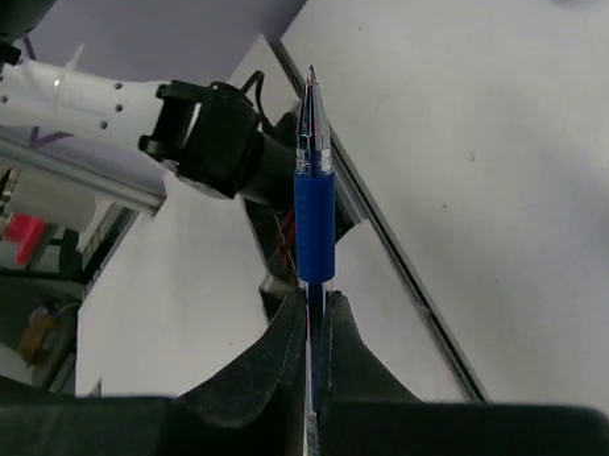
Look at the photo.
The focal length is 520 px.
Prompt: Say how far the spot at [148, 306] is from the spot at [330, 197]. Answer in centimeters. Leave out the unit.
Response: 64.4

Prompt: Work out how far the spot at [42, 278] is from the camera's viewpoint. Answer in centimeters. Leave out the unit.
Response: 187.1

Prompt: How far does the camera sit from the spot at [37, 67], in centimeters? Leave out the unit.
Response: 46.5

